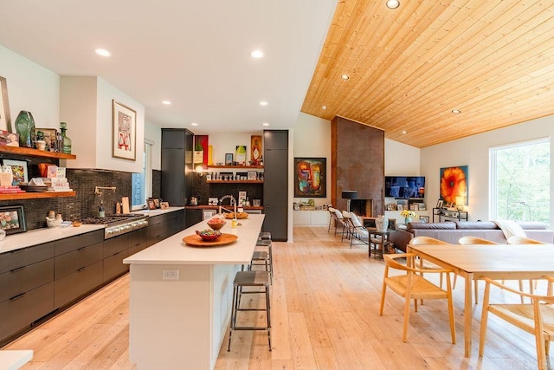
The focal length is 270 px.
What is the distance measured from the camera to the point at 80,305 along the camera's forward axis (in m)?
3.01

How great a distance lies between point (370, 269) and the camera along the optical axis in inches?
175

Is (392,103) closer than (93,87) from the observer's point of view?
No

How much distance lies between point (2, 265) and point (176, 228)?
12.2 ft

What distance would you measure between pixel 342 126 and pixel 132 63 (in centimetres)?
656

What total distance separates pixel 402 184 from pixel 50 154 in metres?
8.93

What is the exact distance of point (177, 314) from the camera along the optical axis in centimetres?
189

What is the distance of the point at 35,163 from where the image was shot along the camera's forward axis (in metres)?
3.06

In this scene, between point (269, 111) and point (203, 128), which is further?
point (203, 128)

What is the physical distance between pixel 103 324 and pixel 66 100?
277 cm

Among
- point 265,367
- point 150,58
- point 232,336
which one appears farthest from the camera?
point 150,58

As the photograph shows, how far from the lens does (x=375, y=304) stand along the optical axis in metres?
3.10

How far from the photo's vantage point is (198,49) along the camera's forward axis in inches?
108

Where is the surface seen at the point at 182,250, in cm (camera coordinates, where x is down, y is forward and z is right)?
(52, 212, -75)

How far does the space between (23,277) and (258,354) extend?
2126 millimetres

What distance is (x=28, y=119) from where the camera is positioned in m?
2.93

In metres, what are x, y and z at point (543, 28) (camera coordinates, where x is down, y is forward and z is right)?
(-1.84, 3.15, 3.13)

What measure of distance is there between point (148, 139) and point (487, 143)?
7.90 metres

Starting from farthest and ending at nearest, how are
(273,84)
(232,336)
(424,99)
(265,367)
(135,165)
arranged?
1. (424,99)
2. (135,165)
3. (273,84)
4. (232,336)
5. (265,367)

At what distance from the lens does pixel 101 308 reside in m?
2.94

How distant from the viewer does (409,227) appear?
4449mm

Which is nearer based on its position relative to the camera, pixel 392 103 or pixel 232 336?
pixel 232 336

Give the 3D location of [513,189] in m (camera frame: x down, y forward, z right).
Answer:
(0.10, 6.00, 5.29)
